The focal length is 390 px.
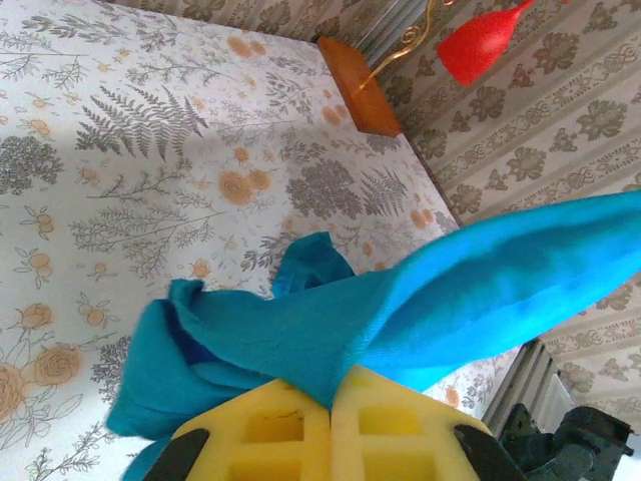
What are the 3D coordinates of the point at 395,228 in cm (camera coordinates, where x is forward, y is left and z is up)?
(64.1, -11.7, 2.0)

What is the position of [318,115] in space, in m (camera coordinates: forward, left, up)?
(0.646, 0.008, 0.208)

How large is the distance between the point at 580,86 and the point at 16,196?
0.801m

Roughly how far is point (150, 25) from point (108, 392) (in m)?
0.441

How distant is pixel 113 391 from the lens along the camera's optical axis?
0.967 ft

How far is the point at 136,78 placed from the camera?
1.446ft

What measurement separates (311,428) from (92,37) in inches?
20.12

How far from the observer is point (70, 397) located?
27.6cm

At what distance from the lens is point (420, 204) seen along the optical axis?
731 millimetres

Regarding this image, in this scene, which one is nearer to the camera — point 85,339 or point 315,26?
point 85,339

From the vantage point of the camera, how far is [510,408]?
2.049 feet

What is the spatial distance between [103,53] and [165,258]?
9.80 inches

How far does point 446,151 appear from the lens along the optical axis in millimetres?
831

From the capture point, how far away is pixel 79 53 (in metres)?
0.407

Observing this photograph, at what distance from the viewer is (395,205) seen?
2.208 ft

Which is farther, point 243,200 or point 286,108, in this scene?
point 286,108

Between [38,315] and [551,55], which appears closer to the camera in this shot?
[38,315]
